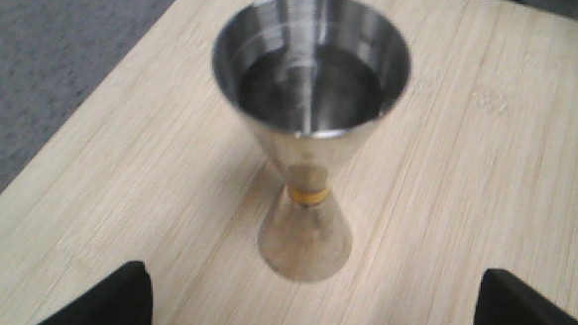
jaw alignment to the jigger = Left 0.00 m / up 0.05 m
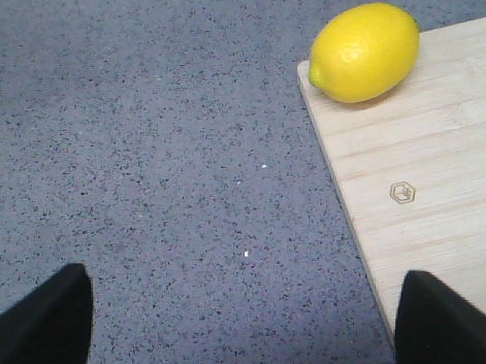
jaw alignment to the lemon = Right 0.08 m / up 0.02 m
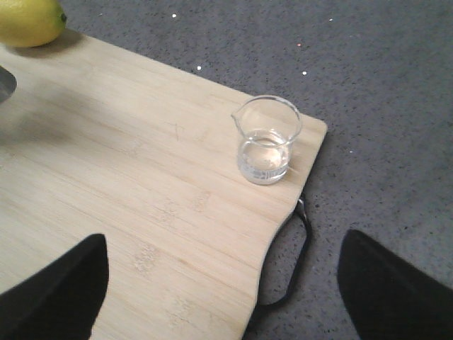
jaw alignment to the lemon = Left 0.19 m / up 0.08 m
